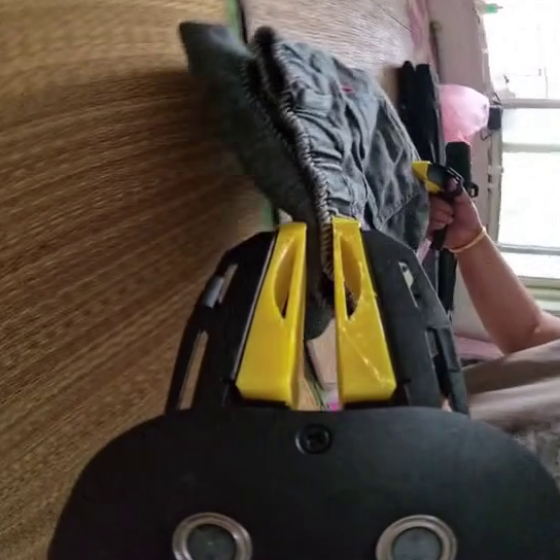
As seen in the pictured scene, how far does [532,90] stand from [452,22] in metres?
0.68

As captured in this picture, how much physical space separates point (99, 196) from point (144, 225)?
40 mm

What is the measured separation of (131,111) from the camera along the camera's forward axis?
166 millimetres

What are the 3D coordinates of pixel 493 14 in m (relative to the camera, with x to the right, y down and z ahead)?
(1.257, -1.534, 0.923)

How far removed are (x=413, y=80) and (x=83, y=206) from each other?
873 millimetres

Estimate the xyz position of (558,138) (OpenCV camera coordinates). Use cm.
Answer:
(173.6, -79.4, 111.8)

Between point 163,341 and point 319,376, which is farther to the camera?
point 319,376

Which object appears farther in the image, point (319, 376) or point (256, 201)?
point (319, 376)

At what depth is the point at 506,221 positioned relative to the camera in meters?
1.62

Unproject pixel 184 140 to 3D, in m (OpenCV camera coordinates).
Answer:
(-0.078, -0.105, 0.207)

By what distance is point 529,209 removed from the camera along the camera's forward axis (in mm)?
1472

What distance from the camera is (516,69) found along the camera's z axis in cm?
105.9

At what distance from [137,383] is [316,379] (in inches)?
11.84

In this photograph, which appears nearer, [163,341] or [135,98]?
[135,98]

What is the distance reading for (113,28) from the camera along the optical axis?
0.13m

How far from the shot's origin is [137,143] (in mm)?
178

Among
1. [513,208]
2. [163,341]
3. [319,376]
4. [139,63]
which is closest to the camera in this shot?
[139,63]

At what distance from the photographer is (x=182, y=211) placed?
8.71 inches

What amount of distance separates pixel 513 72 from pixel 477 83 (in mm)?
274

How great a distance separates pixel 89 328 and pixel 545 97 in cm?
222.6

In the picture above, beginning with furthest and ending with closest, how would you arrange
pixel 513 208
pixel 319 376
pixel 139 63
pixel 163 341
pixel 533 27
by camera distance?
pixel 513 208 > pixel 533 27 > pixel 319 376 > pixel 163 341 > pixel 139 63

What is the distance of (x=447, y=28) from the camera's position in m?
1.09

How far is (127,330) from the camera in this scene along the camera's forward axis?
20.2 cm
